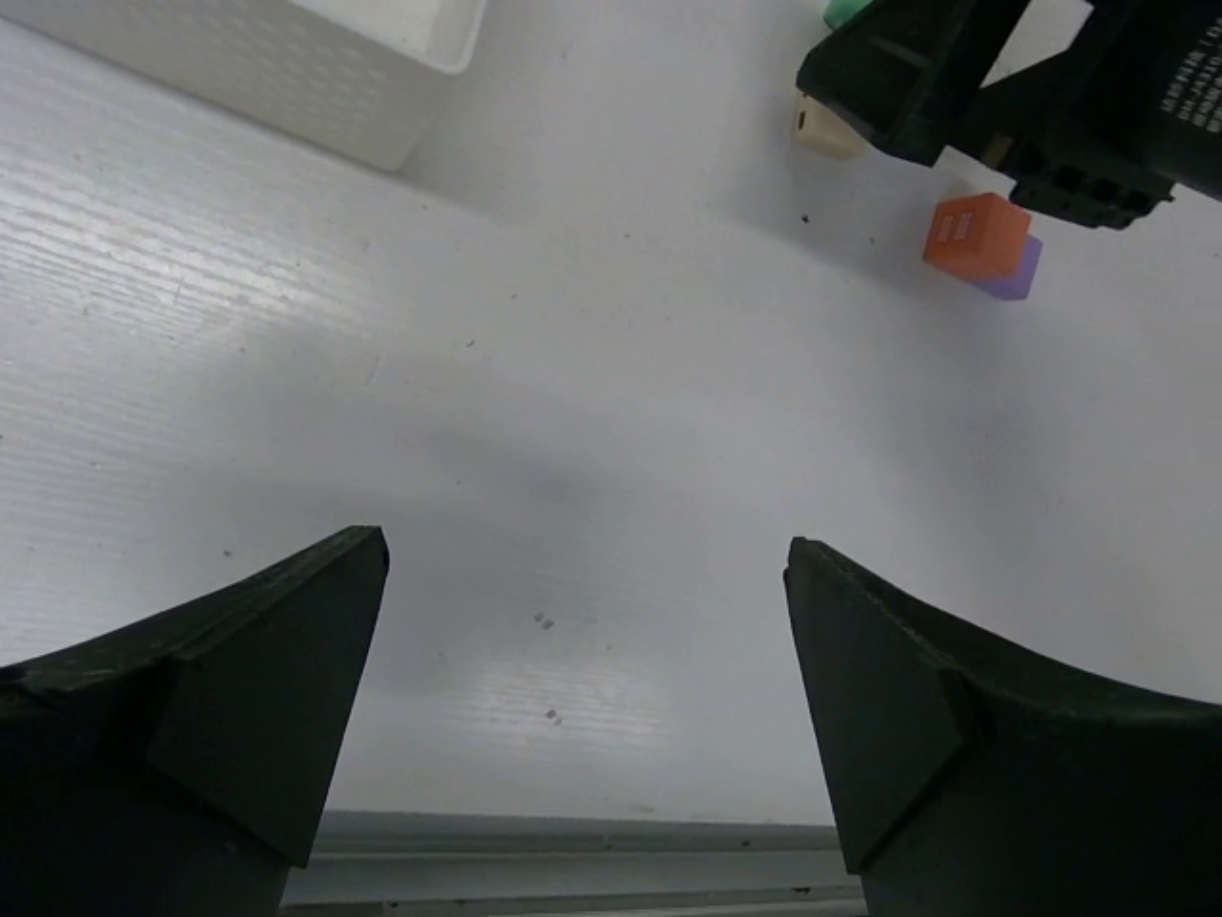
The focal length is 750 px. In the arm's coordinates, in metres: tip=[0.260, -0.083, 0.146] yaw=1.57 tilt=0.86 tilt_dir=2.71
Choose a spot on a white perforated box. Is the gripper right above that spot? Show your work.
White perforated box: pixel (350, 75)
Where the gripper would land: (433, 470)
Error right in the picture ≈ -0.033 m
Error up in the picture ≈ 0.106 m
Picture right, in the arm's axes = (cos(yaw), sin(yaw)) = (cos(1.57), sin(1.57)) = (0.001, 1.000)
Picture up, in the arm's axes = (-sin(yaw), cos(yaw)) = (-1.000, 0.001)
Move = error right × picture right + error up × picture up = -0.033 × (0.001, 1.000) + 0.106 × (-1.000, 0.001) = (-0.106, -0.033) m
Goal = tip + move = (0.260, -0.083) + (-0.106, -0.033) = (0.154, -0.116) m
Length of the move = √((-0.106)² + (-0.033)²) = 0.111 m
Lined up (within 0.02 m)? 0.111 ≥ 0.02, so no
